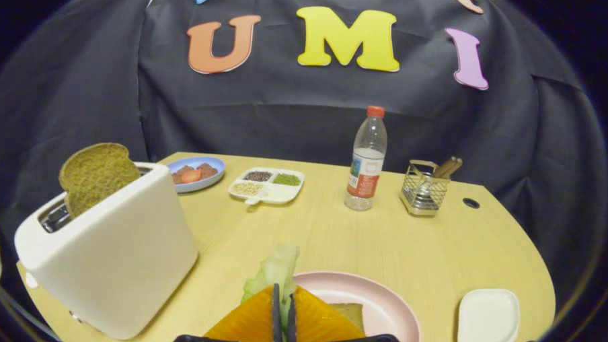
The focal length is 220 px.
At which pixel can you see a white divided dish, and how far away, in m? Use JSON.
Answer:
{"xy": [265, 184], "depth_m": 0.501}

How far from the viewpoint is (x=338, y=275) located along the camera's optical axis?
0.23 m

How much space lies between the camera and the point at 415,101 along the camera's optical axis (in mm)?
669

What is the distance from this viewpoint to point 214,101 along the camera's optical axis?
743 mm

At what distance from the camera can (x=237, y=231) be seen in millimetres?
351

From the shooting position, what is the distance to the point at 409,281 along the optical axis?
0.26 metres

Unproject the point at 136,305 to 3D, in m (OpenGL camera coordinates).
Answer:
(-0.178, -0.159, -0.129)

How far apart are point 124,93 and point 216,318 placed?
99.6cm

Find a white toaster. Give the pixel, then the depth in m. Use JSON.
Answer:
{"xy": [116, 254], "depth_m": 0.125}

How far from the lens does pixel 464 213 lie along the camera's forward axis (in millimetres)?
439

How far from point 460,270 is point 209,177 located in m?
0.58

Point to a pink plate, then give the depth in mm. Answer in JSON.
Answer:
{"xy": [385, 307], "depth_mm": 193}

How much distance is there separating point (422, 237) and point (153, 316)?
18.44 inches

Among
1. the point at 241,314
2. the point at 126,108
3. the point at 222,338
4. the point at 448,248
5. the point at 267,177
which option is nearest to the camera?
the point at 222,338

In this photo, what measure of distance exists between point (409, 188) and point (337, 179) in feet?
0.66

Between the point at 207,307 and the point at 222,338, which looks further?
the point at 207,307

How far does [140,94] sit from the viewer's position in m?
0.70

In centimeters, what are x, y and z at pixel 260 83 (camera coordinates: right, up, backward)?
(-15.0, 36.8, -71.4)

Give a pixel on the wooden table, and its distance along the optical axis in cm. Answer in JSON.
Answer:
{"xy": [325, 233], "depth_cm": 36.9}

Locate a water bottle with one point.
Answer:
(367, 159)

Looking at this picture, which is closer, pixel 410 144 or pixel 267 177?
pixel 267 177

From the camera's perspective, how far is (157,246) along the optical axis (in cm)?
18.4

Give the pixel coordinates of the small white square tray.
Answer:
(487, 320)
